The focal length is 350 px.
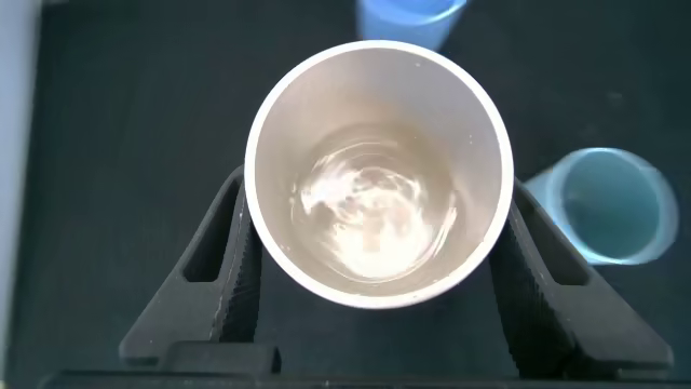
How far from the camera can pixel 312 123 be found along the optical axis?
0.12 meters

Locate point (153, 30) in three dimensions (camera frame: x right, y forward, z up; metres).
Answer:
(-0.195, 0.365, 0.171)

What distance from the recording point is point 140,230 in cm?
30.8

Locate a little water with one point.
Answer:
(371,211)

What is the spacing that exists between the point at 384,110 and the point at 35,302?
34.5cm

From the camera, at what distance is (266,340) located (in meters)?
0.28

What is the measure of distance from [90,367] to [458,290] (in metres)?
0.31

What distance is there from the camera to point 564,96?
32.9cm

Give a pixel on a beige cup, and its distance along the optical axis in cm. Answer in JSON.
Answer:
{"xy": [377, 172], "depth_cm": 13.9}

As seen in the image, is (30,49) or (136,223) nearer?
(136,223)

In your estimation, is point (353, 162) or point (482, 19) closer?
point (353, 162)

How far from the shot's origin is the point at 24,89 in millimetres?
342

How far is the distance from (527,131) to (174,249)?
33.6cm

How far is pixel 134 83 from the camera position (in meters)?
0.35

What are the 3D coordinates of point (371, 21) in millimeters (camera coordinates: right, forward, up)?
(25, 262, 130)

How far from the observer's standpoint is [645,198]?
0.22 m

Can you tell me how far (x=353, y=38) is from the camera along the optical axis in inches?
13.98

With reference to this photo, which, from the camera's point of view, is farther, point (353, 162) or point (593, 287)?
point (353, 162)

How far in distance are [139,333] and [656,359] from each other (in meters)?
0.10
